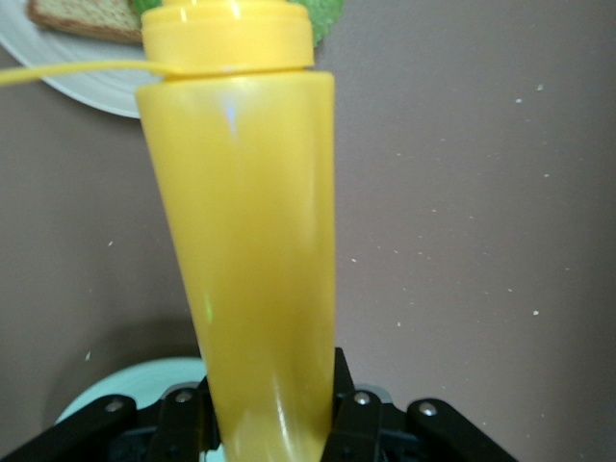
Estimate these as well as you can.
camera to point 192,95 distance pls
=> 0.064 meters
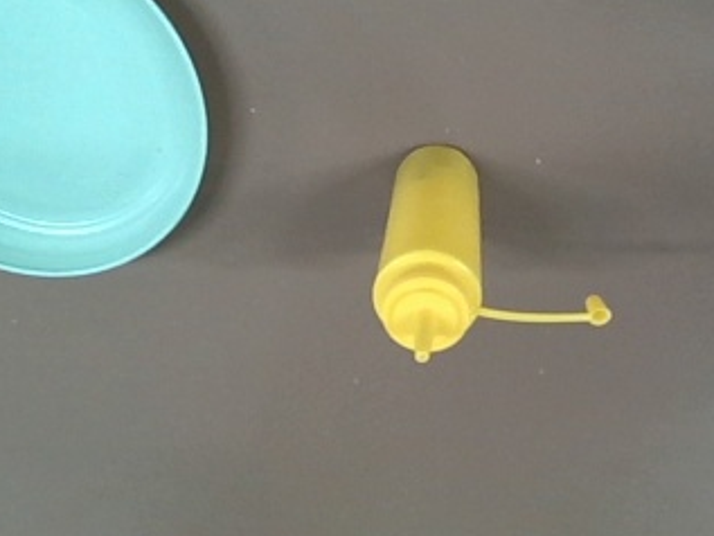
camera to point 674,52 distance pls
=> 0.450 meters
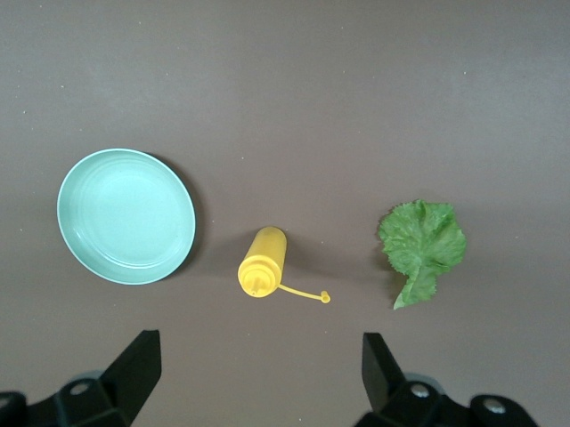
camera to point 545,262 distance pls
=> 0.501 meters
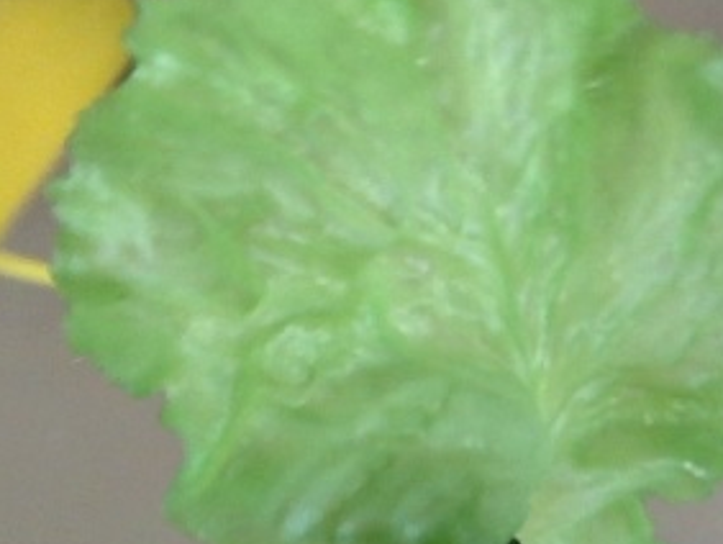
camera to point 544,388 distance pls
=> 0.139 meters
